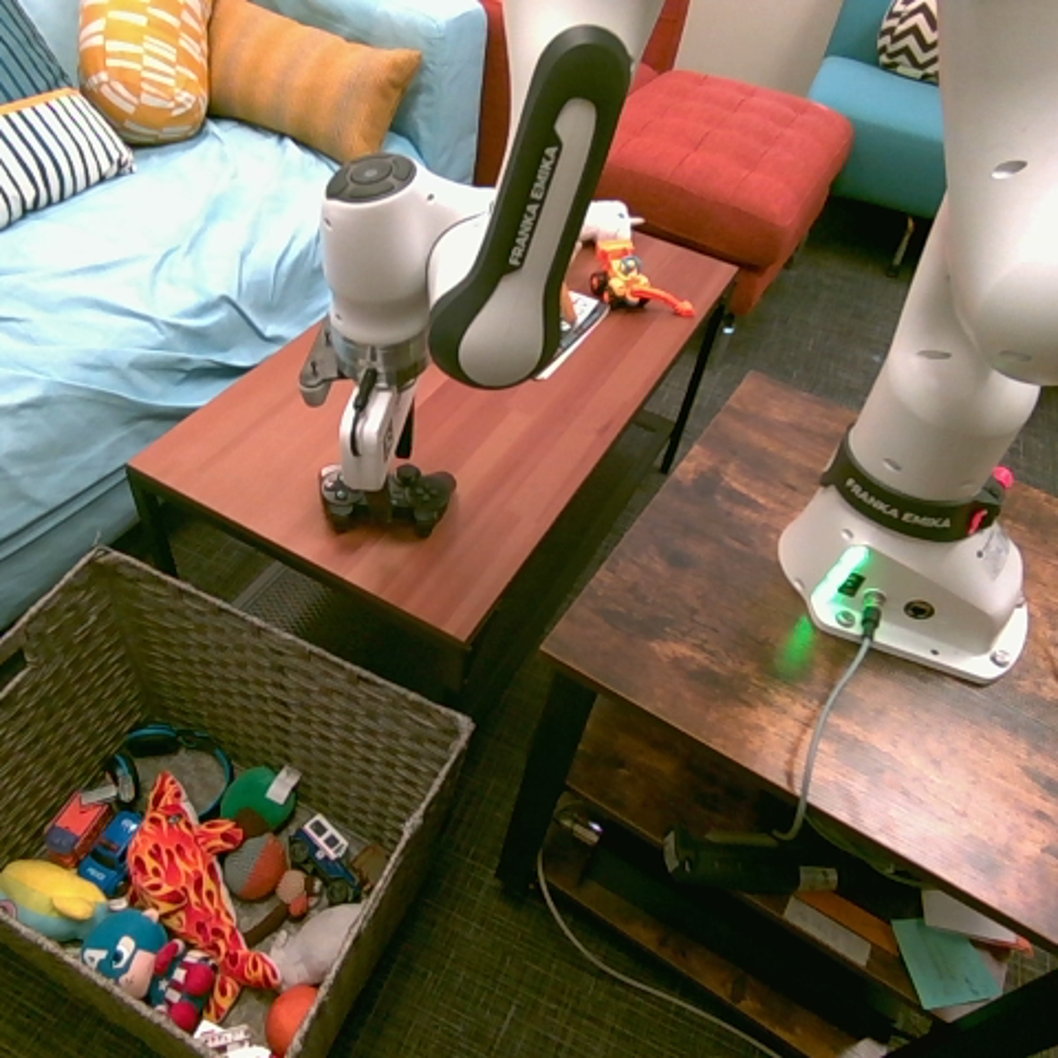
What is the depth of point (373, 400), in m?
0.743
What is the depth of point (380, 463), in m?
0.750
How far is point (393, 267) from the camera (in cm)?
66.0
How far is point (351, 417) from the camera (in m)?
0.730
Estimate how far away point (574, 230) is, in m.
0.572
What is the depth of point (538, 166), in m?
0.540
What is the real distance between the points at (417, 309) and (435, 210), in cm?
8.5
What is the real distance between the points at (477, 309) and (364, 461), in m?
0.196
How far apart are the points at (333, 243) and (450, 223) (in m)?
0.090
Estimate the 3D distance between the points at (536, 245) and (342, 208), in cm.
15.7
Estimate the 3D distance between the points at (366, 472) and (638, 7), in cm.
40.2
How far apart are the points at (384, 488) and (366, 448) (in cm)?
10.0
